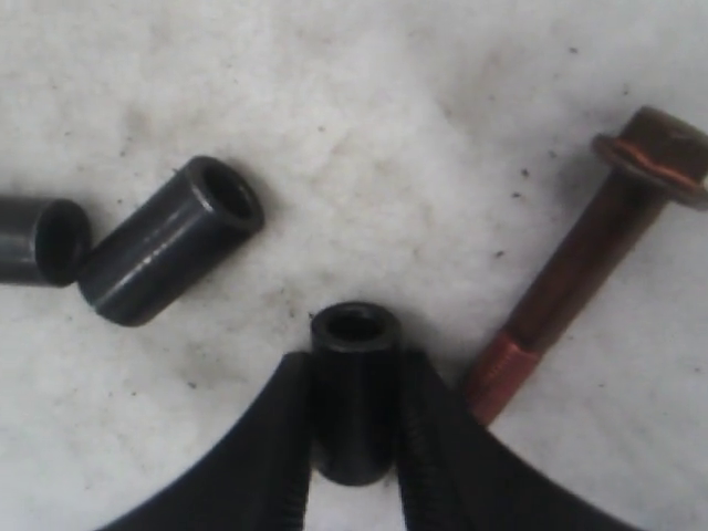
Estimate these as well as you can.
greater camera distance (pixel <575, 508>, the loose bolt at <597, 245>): loose bolt at <597, 245>
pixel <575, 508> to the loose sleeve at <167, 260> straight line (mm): 75
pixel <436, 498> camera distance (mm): 76
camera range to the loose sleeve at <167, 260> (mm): 99
